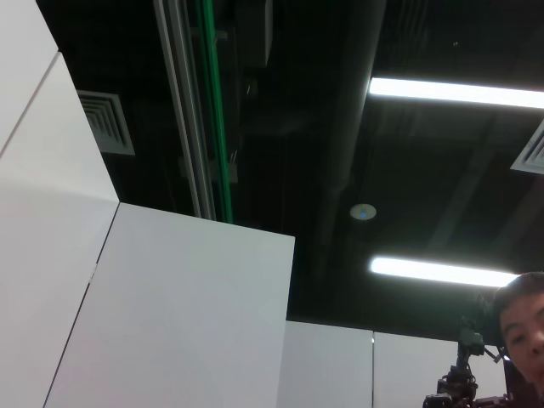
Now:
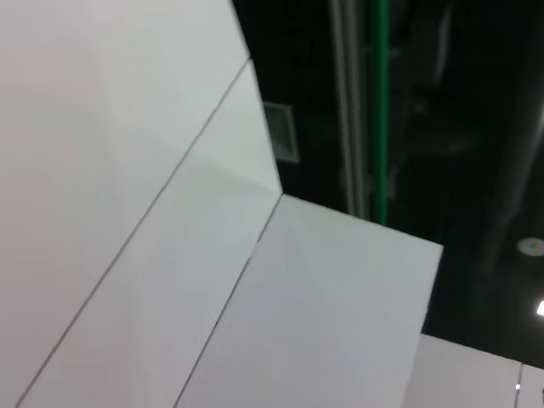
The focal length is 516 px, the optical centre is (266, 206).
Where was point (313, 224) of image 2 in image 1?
[161, 232]
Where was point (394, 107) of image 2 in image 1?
[227, 91]
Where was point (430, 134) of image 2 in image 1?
[263, 116]
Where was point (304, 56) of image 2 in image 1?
[126, 40]
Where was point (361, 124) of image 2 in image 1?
[196, 110]
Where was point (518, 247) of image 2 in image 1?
[351, 214]
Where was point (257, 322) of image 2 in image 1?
[109, 356]
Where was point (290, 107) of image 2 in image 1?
[116, 96]
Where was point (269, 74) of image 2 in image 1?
[87, 60]
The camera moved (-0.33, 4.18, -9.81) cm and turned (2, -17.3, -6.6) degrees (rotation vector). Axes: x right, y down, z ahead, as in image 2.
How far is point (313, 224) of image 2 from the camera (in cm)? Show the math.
Match in image 1: (161, 232)
Lens distortion: small
Corrected for the turn = (161, 232) rotated by (-2, 17.3, 6.6) degrees = (315, 246)
Shift in y = 246 − 224 = 22 px
Pixels from centre = 246 − 206 = 40 px
Depth = (focal length × move down − pixels from centre × move ahead) ÷ shift = (516 × 4.18 − 40 × (-9.81)) ÷ 22 = (2156.88 − (-392.4)) ÷ 22 = 2549.28 ÷ 22 = 115.9 cm
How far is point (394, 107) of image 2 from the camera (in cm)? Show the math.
Match in image 1: (227, 91)
Lens distortion: small
Corrected for the turn = (227, 91) rotated by (-2, 17.3, 6.6) degrees = (397, 112)
Shift in y = 112 − 107 = 5 px, too small to triangulate
Depth by eye ≈ 269.3 cm
